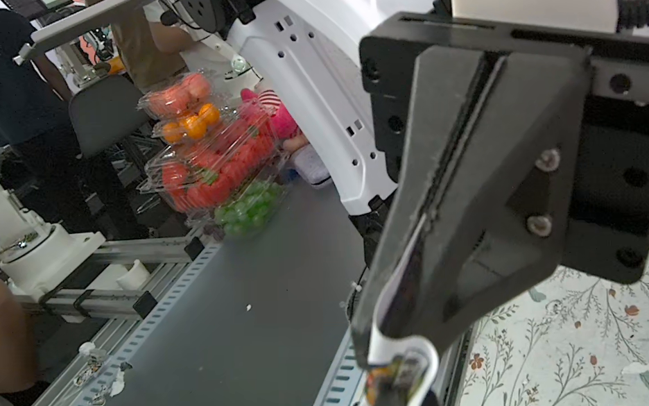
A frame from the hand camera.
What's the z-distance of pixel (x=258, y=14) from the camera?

38.7 cm

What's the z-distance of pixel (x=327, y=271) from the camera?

66.1 cm

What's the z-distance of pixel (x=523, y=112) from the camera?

10.0 cm

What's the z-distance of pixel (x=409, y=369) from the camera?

8.9 cm

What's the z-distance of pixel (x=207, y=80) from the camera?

82.1 cm

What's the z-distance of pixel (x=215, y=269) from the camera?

80.0 cm

